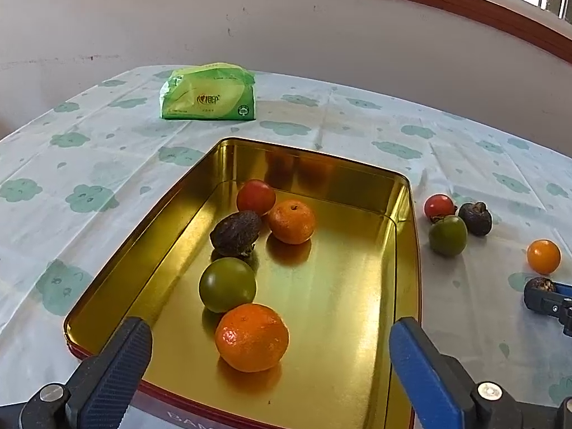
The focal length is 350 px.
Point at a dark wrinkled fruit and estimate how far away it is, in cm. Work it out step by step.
Position in the image: (234, 237)
Edge pixels: (217, 224), (254, 241)
Size in pixels = sqrt((254 - 217)^2 + (241 - 224)^2) = 41 px
Real size: about 3.1 cm
Depth = focal length * real size / size in pixels = 350 * 3.1 / 41 = 26.5 cm
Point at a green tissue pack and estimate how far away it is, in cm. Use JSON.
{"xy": [218, 91], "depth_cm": 44.3}
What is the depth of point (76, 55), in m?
0.976
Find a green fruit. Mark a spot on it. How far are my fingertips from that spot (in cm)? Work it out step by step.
Where the fingertips would meet: pixel (270, 317), depth: about 13.1 cm
Green fruit: pixel (228, 285), depth: about 20.4 cm
Ahead = object depth - fingertip depth = 20.4 - 13.1 = 7.3 cm
Right of the fingertips: about -2.5 cm
Down from the fingertips: about 0.0 cm
Total distance = sqrt(ahead^2 + right^2 + down^2) = sqrt(7.3^2 + (-2.5)^2 + 0.0^2) = 7.7 cm
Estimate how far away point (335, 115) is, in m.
0.518
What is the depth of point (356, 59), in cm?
79.9
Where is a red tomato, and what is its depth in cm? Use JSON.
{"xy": [256, 197], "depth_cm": 28.6}
